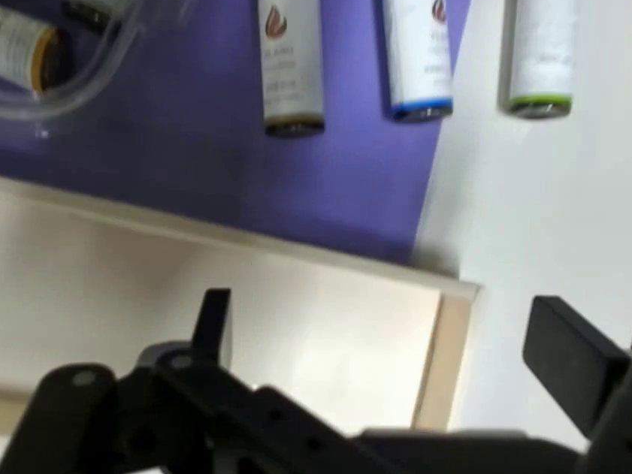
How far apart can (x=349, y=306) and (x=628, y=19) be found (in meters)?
0.179

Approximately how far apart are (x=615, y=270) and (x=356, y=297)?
0.405ft

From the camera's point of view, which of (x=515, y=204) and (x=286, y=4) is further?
(x=515, y=204)

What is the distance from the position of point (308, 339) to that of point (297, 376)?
0.65 inches

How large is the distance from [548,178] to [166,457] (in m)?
0.207

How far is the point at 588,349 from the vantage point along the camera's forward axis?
133 mm

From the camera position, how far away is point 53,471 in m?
0.081

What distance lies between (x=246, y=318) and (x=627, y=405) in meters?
0.151

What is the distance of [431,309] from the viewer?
24.1 centimetres

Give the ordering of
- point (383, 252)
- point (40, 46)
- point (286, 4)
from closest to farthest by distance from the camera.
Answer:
point (40, 46)
point (286, 4)
point (383, 252)

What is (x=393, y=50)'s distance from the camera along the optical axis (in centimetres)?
23.0

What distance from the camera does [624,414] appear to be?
9.6 centimetres

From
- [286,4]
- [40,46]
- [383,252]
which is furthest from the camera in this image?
[383,252]

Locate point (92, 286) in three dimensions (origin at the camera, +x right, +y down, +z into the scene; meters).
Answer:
(-0.089, 0.020, 0.213)

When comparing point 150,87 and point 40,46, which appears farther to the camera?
point 150,87

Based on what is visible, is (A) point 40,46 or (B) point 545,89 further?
(B) point 545,89

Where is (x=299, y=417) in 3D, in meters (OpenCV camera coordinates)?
(-0.003, 0.030, 0.091)

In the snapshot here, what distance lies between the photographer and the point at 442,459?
91 mm

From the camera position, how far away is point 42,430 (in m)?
0.089

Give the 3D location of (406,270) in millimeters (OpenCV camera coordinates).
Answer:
(35, 13, 217)

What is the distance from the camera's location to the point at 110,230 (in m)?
0.213

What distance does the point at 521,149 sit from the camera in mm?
251

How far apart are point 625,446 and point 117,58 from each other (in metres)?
0.203
